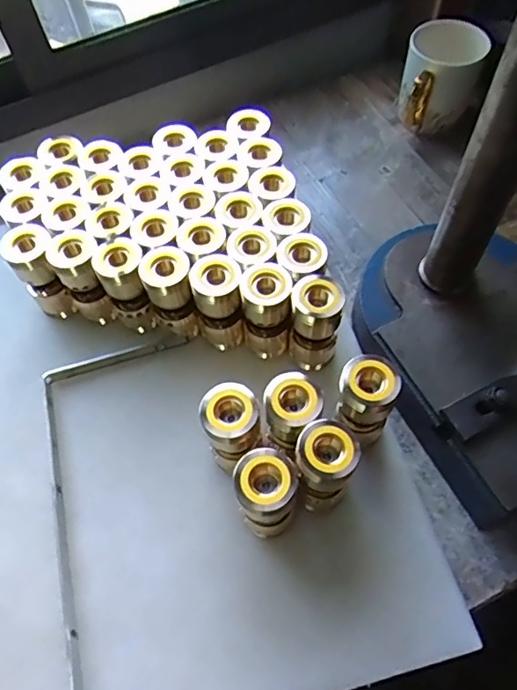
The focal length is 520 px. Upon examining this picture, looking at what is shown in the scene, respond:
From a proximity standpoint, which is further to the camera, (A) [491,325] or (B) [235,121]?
(B) [235,121]

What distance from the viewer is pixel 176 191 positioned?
46.6 centimetres

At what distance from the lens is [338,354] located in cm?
47.0

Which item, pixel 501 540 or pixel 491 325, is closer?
pixel 501 540

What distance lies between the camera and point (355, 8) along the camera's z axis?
683 mm

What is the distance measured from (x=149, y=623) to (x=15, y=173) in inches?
15.96

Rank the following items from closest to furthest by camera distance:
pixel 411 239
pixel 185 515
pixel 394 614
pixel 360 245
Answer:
1. pixel 394 614
2. pixel 185 515
3. pixel 411 239
4. pixel 360 245

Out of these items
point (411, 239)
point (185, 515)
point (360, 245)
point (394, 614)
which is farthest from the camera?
point (360, 245)

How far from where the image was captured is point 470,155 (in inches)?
13.51

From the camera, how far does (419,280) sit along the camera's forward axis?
0.458 m

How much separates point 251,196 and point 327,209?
0.459 ft

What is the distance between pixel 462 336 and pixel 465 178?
137 millimetres

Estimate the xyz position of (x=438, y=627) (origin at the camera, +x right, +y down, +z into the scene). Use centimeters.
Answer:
(12.6, 19.9, 36.4)

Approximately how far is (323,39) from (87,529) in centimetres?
71.0

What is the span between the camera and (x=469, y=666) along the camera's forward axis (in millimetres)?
861

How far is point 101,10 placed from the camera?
1450 mm

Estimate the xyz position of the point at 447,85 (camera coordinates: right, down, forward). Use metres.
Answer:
(0.211, -0.288, 0.576)

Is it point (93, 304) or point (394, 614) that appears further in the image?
point (93, 304)

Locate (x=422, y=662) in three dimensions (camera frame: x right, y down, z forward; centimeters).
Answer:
(11.1, 21.5, 35.2)

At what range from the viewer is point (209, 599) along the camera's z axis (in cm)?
38.4

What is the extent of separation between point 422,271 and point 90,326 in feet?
1.049

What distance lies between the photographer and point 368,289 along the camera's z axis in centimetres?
46.2

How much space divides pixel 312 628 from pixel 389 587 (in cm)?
6.4
